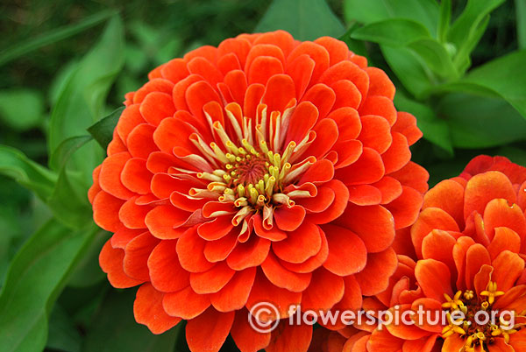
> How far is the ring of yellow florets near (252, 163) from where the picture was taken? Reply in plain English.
Relative to the camera, the ring of yellow florets near (252, 163) sits at a depth of 19.0 cm.
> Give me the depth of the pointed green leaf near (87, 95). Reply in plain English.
The pointed green leaf near (87, 95) appears at a camera distance of 23.2 cm.
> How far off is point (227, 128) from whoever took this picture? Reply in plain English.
The depth of point (227, 128) is 19.1 cm.
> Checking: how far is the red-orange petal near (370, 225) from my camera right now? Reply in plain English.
In this image, the depth of the red-orange petal near (370, 225) is roughly 16.4 cm.
